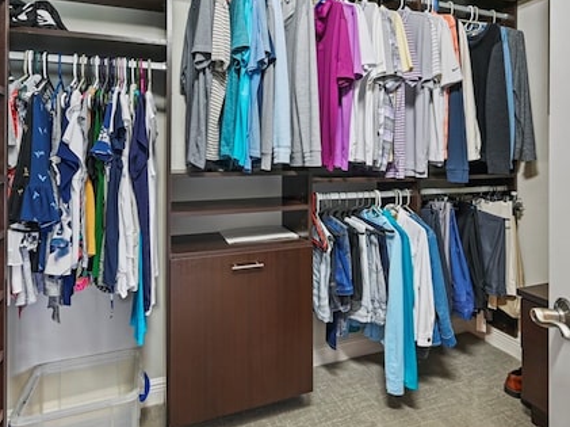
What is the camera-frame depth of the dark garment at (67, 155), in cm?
135.6
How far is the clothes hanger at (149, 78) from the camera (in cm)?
159.3
